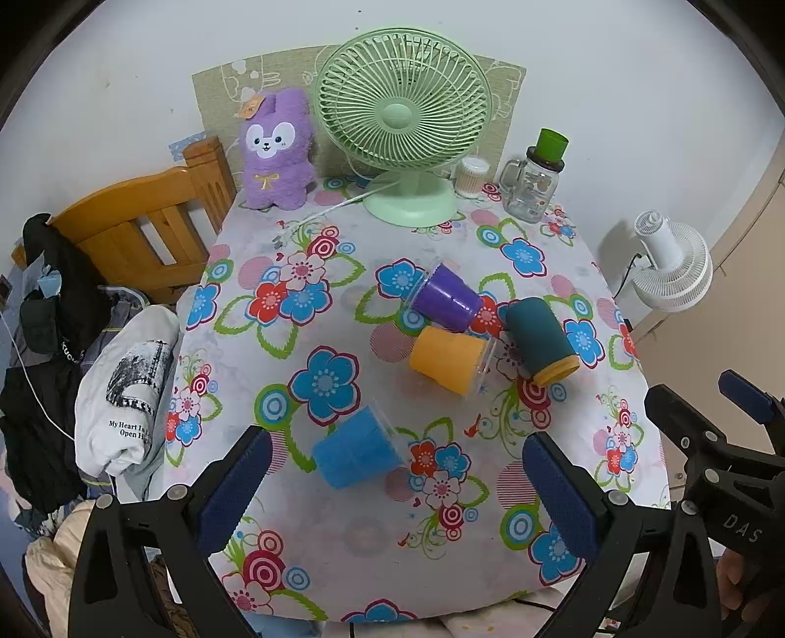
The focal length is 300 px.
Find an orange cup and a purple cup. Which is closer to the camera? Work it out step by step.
Orange cup: at (449, 359), depth ≈ 30.4 cm
Purple cup: at (443, 296), depth ≈ 34.5 cm
Comparison: 30.4 < 34.5
Closer to the camera: orange cup
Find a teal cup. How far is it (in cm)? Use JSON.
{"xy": [537, 344], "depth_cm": 33.4}
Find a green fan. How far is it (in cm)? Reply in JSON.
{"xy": [405, 127], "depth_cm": 28.6}
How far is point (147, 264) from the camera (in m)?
0.608
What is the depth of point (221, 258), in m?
0.429
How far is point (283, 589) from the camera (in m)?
0.225
